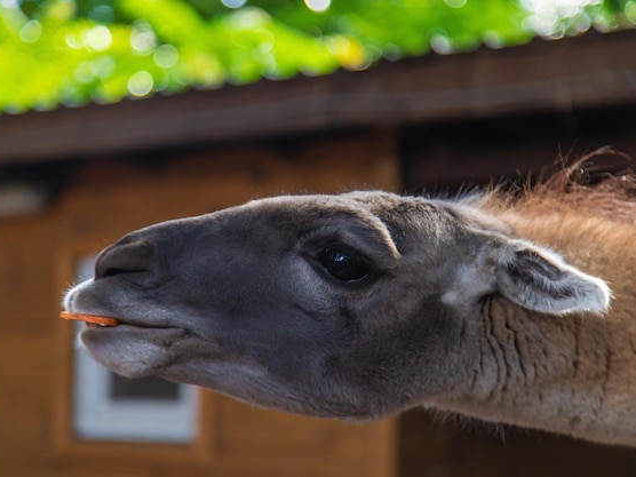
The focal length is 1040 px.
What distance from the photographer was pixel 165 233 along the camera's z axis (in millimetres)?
3550

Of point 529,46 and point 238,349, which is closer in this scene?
point 238,349

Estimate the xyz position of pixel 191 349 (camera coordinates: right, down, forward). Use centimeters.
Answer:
(-41, 36, 343)

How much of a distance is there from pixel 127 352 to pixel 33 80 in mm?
11985

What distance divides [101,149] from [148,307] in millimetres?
4949

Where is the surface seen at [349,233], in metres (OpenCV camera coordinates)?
(0.11, -0.02, 3.50)

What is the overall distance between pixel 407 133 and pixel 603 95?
1.83 meters

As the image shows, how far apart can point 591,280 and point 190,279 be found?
1.30 metres

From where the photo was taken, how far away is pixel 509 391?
12.1 ft

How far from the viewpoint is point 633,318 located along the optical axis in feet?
11.9

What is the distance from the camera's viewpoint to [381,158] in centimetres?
778

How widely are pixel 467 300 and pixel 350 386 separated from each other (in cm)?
52

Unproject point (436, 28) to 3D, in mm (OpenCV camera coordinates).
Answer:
(1882, -3346, 16597)

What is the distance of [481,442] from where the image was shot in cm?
913

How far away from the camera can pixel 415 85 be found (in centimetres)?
661

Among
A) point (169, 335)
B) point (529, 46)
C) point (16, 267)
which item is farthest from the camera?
point (16, 267)

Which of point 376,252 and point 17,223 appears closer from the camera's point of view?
point 376,252

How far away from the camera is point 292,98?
23.3 feet

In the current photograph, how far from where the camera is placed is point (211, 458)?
8.66 m

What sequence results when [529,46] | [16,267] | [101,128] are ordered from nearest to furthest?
[529,46] → [101,128] → [16,267]

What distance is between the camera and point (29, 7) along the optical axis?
47.9 feet

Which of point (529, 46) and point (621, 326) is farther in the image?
point (529, 46)

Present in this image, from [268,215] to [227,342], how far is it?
18.5 inches
